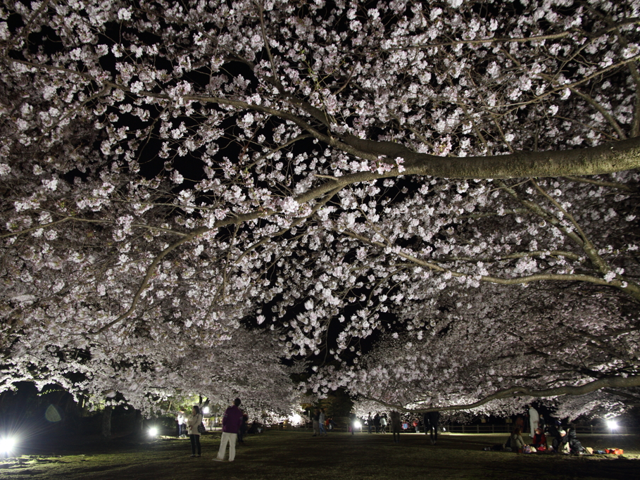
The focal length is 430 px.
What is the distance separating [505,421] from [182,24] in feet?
144

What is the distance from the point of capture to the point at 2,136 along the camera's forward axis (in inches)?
322

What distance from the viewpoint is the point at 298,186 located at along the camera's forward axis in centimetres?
852

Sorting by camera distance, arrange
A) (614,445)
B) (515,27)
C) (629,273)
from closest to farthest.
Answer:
(515,27) < (629,273) < (614,445)

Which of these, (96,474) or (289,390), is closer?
(96,474)

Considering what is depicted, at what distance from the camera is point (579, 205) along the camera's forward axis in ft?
28.6

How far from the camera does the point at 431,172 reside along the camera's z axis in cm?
456

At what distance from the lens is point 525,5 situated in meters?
7.49

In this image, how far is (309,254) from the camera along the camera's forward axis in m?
10.0

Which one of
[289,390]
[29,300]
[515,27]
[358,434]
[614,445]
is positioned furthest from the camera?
[358,434]

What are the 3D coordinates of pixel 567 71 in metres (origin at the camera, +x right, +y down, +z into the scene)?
(4.33, -2.95, 7.44)

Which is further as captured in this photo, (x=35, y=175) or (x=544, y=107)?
(x=35, y=175)

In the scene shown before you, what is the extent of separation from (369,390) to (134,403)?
547 inches

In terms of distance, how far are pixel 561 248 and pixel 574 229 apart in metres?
2.11

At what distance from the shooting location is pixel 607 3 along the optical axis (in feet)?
21.9

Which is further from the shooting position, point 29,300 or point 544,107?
point 29,300

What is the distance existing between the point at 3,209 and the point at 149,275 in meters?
6.91

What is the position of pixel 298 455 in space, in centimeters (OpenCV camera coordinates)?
(-66, 657, 1300)

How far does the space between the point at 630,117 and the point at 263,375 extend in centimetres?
1975

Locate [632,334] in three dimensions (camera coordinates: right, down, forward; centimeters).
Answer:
(694, 210, 942)

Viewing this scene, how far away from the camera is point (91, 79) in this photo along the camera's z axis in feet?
23.8

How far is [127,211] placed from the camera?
441 inches

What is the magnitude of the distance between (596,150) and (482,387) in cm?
1157
